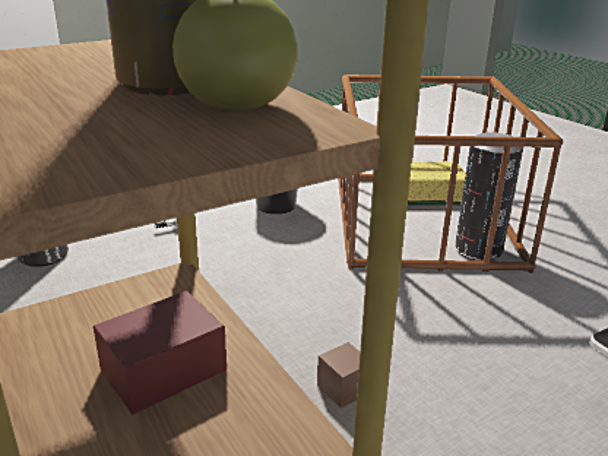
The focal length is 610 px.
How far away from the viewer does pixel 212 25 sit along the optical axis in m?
0.294

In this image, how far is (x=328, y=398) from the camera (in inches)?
19.20

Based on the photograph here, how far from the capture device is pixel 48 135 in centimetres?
29.4

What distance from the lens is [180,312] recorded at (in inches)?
18.98

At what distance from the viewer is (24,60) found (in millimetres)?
432

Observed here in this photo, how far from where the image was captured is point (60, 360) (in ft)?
1.625

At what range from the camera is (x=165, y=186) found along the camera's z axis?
24.7 cm

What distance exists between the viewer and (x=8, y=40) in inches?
56.49

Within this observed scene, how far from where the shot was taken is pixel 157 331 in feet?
1.510
